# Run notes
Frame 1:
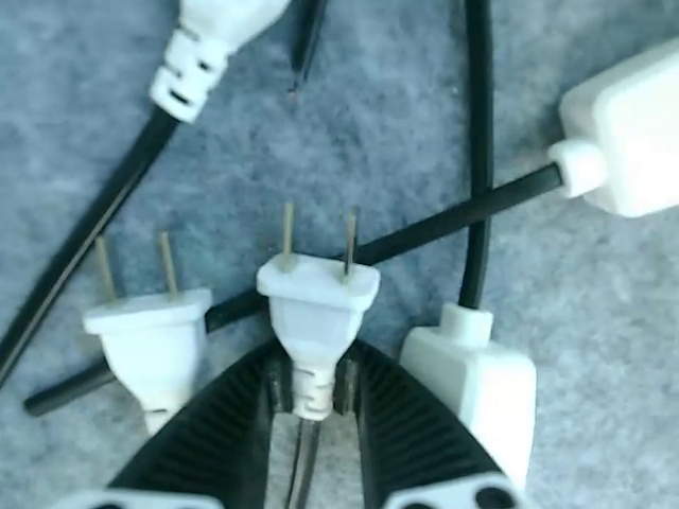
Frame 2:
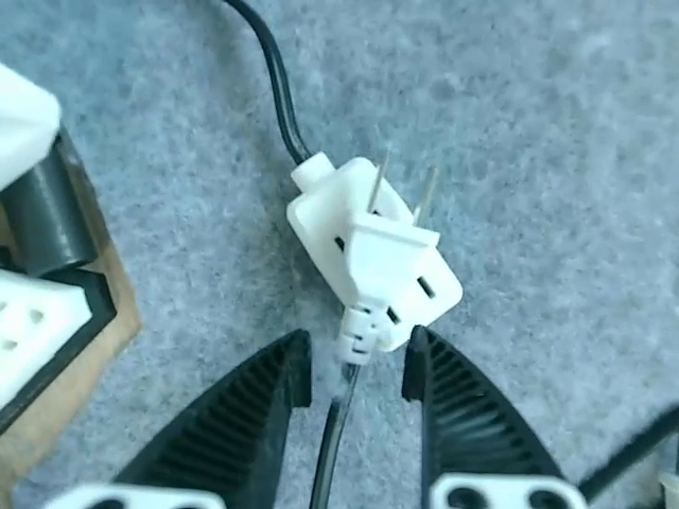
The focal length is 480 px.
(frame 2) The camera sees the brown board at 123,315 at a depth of 0.14 meters.
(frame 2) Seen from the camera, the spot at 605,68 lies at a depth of 0.15 meters.
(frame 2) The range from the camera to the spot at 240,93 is 0.14 meters.
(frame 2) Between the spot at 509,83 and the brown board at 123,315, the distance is 0.14 meters.
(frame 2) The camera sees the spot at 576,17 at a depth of 0.15 meters.
